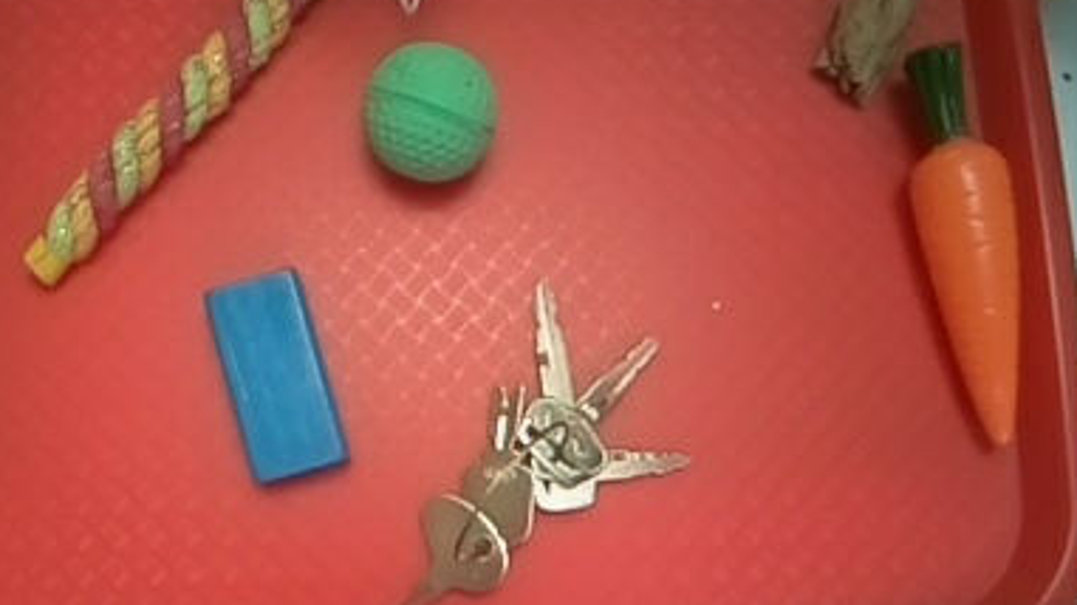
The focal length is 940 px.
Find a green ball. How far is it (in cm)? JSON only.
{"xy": [428, 111], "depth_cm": 28.6}
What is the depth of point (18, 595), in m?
0.306
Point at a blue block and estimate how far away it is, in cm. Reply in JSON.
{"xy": [275, 377], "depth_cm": 30.3}
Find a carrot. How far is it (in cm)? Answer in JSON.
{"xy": [965, 255], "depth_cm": 29.9}
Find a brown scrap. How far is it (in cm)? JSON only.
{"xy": [877, 15], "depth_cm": 30.7}
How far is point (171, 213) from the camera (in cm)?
31.6
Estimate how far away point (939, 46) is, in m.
0.302
